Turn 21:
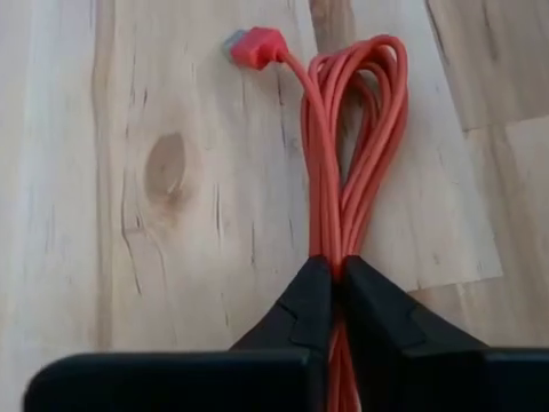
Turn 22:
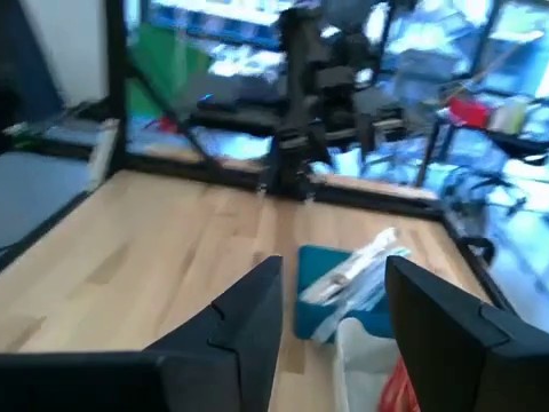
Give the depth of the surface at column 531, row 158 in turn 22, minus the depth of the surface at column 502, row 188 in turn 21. 297.8 cm.
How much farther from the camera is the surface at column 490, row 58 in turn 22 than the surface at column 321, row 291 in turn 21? 326.9 cm.
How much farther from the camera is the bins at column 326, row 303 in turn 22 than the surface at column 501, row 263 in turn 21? 32.7 cm.
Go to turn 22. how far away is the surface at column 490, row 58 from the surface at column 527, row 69 About 41.8 cm.
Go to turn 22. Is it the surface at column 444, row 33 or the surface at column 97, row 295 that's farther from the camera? The surface at column 444, row 33.
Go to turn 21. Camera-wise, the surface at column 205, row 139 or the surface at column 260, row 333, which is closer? The surface at column 260, row 333.
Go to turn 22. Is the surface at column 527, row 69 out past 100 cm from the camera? Yep.
